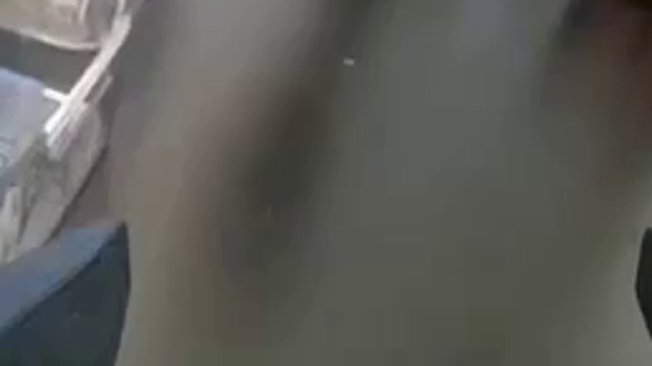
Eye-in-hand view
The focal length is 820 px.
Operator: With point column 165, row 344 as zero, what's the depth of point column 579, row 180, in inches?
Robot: ~5.7 inches
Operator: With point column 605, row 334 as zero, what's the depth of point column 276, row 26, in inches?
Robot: ~3.5 inches
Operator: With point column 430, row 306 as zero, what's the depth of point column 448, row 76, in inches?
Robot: ~4.9 inches
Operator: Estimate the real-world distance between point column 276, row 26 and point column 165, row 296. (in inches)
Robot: ~8.5 inches
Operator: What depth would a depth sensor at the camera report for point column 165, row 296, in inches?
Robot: ~14.9 inches
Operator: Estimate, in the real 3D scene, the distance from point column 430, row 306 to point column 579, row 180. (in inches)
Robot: ~6.0 inches
